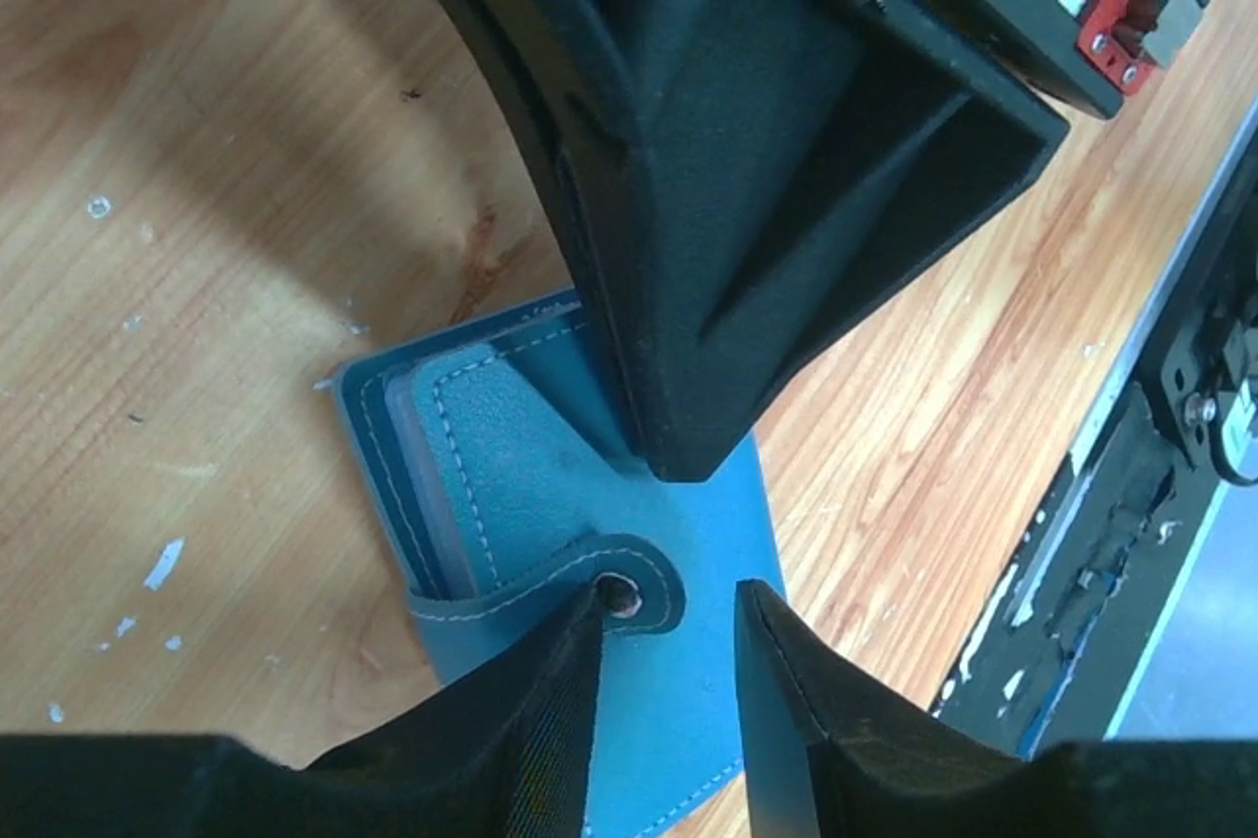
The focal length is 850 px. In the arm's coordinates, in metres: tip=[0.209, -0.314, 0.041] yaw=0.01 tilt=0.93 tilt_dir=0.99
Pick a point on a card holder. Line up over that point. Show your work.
Card holder: pixel (524, 509)
Where the gripper would land: (660, 585)
Gap right in the image ≈ -0.022 m
Gap up in the image ≈ 0.014 m
Image right, in the arm's axes = (cos(yaw), sin(yaw)) = (cos(0.01), sin(0.01)) = (1.000, 0.010)
Image up, in the arm's axes = (-sin(yaw), cos(yaw)) = (-0.010, 1.000)
Move = gap right × image right + gap up × image up = -0.022 × (1.000, 0.010) + 0.014 × (-0.010, 1.000) = (-0.022, 0.014) m
Goal = tip + move = (0.209, -0.314) + (-0.022, 0.014) = (0.187, -0.300) m
Length of the move = √((-0.022)² + 0.014²) = 0.026 m
Lined up before the move (within 0.02 m)? 0.026 ≥ 0.02, so no
